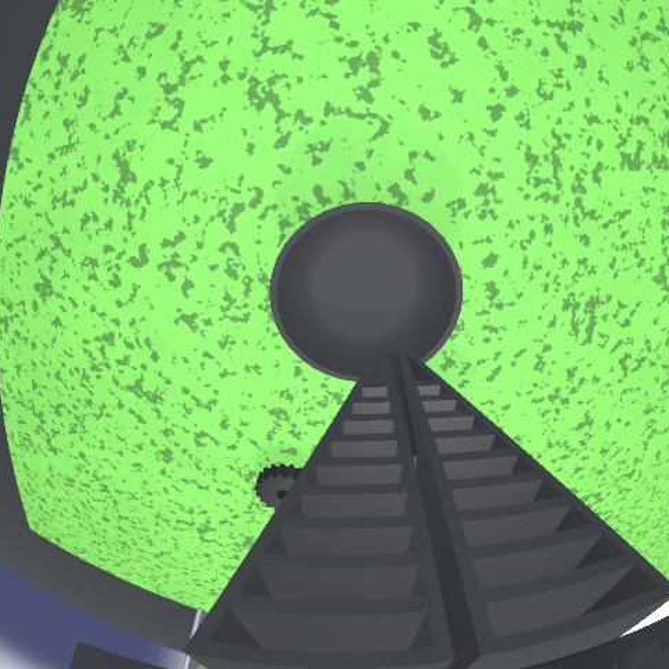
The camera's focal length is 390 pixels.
how much left or right till im lined up with the spot at (205,6)
No need to be exact.
Best guess: 7 centimeters to the left.
In this wrist-cam shot, is the gear seen at (273,482) on the left or the right side of the fingers?
I'd say left.
What is the forward (approach-axis) distance from the jaw tips to the gear seen at (273,482)? No need to be exact.
7 centimeters in the pointing direction.
In 3D, how far are the fingertips from the bowl seen at (364,287)? No need to be exact.
That's about 8 centimeters.
